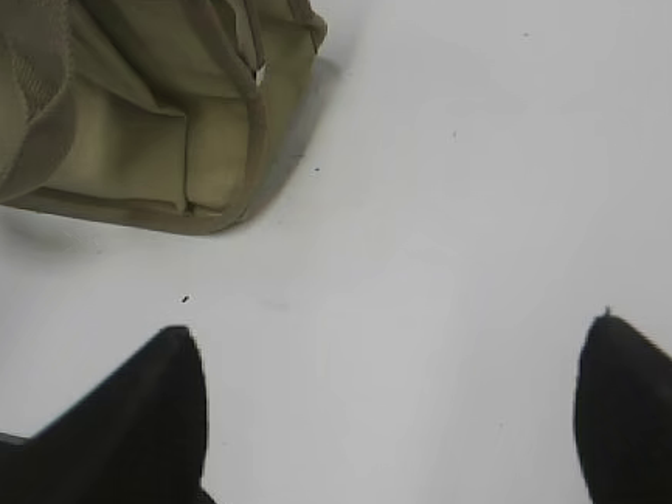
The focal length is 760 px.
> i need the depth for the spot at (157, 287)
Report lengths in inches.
16.0 inches
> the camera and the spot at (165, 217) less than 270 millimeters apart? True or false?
False
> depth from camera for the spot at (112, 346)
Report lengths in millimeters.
392 millimeters
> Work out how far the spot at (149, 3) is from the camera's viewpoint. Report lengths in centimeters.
30.3 centimeters
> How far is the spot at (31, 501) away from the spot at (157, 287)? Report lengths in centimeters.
33.6 centimeters
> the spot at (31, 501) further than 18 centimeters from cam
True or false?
False
